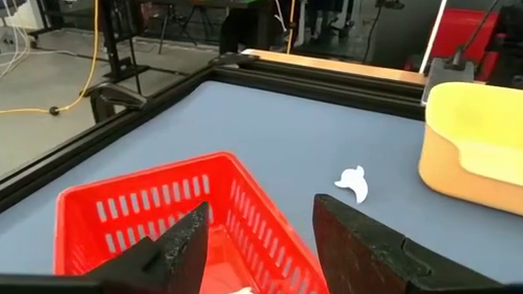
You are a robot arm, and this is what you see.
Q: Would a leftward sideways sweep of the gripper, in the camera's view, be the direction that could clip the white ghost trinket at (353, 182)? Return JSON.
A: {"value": "no"}
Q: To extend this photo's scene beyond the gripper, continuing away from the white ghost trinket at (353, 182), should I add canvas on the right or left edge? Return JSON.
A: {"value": "left"}
